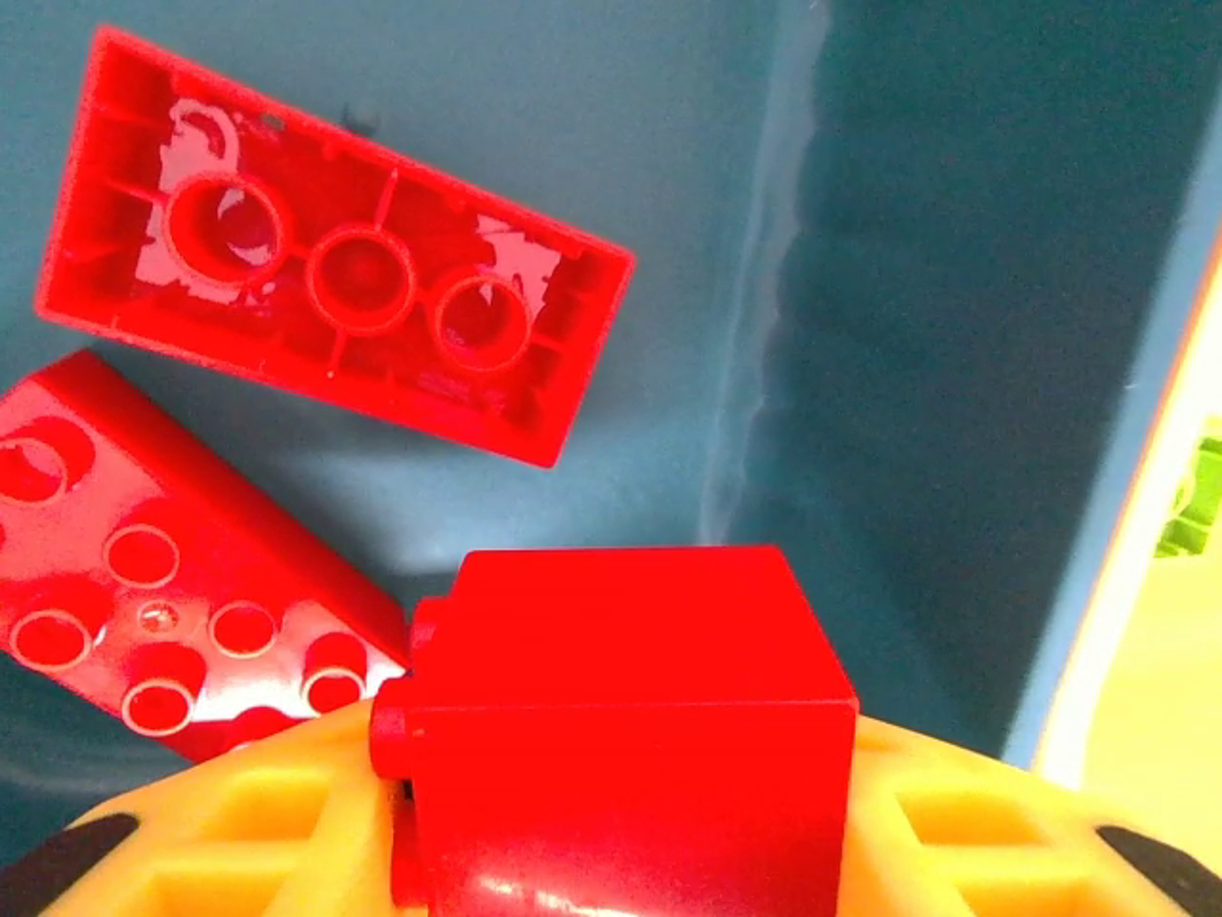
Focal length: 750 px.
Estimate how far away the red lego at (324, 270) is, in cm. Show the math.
True size ~ 3.1 cm
Edges: (286, 387), (368, 141)
Size in pixels = sqrt((368 - 286)**2 + (387 - 141)**2) = 259 px
Depth = focal length * true size / size in pixels = 750 * 3.1 / 259 = 9.0 cm
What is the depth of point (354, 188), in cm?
8.9
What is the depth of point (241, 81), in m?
0.100
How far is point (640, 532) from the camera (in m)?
0.140
